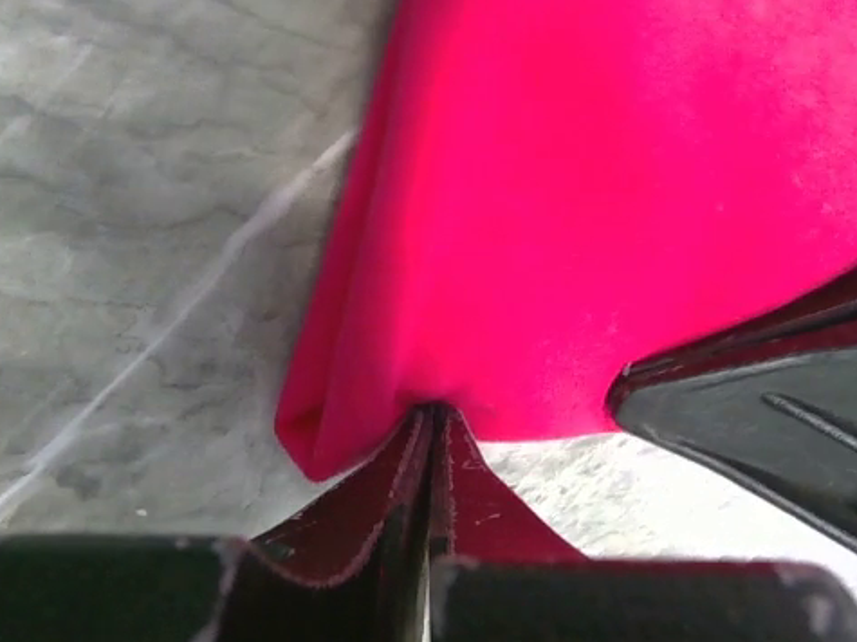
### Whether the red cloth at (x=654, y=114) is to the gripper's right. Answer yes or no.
Yes

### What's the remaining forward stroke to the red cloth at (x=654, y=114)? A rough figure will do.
3 centimetres

